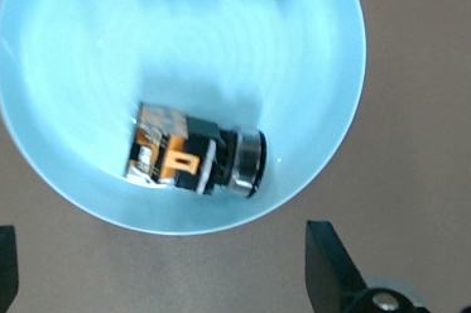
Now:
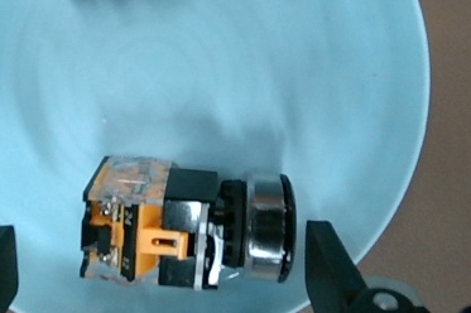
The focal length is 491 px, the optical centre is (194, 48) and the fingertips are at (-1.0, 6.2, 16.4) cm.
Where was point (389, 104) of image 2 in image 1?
[333, 97]
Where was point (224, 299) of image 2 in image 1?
[210, 205]
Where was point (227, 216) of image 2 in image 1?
[224, 151]
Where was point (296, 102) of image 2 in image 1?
[273, 86]
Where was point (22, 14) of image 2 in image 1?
out of view
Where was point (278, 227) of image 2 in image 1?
[254, 164]
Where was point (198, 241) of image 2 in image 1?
[205, 164]
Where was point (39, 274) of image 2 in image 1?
[81, 174]
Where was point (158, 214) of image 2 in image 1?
[181, 143]
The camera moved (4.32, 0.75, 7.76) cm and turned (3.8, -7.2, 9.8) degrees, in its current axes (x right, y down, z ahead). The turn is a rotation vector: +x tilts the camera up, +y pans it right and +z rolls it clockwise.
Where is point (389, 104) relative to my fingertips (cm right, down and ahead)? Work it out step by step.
In image 1: (333, 97)
Lens distortion: small
Without the rotation = (333, 97) rotated by (-3.8, 7.2, -9.8) degrees = (413, 102)
Disparity in x = 413 - 389 = 24 px
Pixels from centre = 413 - 194 = 219 px
Depth = (focal length · move right - pixels from centre · move ahead) / disparity = (491 · 4.32 - 219 · 7.76) / 24 = (2121.12 - 1699.44) / 24 = 421.68 / 24 = 17.6 cm
Right of the camera = (x - centre x) · depth / focal length = (389 - 194) · 17.6 / 491 = 7.0 cm
Down from the camera = (y - centre y) · depth / focal length = (104 - 48) · 17.6 / 491 = 2.0 cm
From the fingertips = (right, down, depth) - fingertips = (7.0, 2.0, 17.6) - (-1.0, 6.2, 16.4) = (8.0, -4.2, 1.2) cm
Is that point where the fingertips would close? no
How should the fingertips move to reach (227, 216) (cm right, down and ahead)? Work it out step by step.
In image 1: (224, 151)
Lens distortion: small
Without the rotation = (224, 151) rotated by (-3.8, 7.2, -9.8) degrees = (308, 175)
Disparity in x = 308 - 227 = 81 px
Pixels from centre = 308 - 194 = 114 px
Depth = (focal length · move right - pixels from centre · move ahead) / disparity = (491 · 4.32 - 114 · 7.76) / 81 = (2121.12 - 884.64) / 81 = 1236.48 / 81 = 15.3 cm
Right of the camera = (x - centre x) · depth / focal length = (227 - 194) · 15.3 / 491 = 1.0 cm
Down from the camera = (y - centre y) · depth / focal length = (216 - 48) · 15.3 / 491 = 5.2 cm
From the fingertips = (right, down, depth) - fingertips = (1.0, 5.2, 15.3) - (-1.0, 6.2, 16.4) = (2.0, -1.0, -1.1) cm
Is that point where the fingertips would close? maybe
